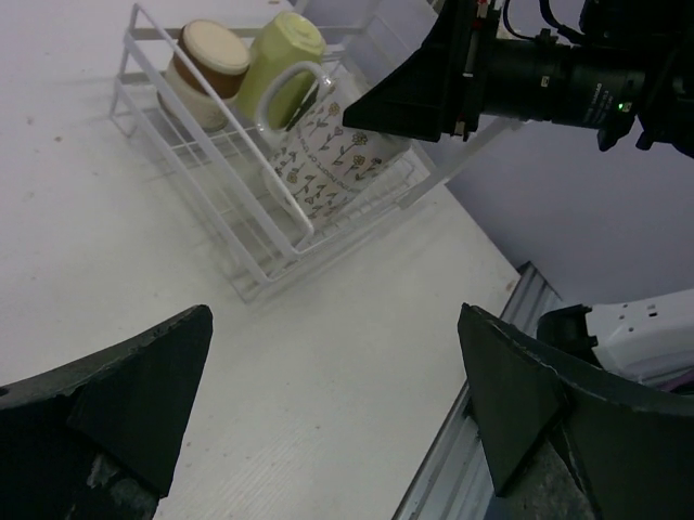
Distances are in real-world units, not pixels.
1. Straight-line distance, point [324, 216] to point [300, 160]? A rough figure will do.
About 6 centimetres, straight-line.
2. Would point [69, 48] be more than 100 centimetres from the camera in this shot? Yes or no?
No.
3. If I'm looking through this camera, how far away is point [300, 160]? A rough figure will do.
Maybe 37 centimetres.
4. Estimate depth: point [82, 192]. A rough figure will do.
The camera is 39 centimetres from point [82, 192].
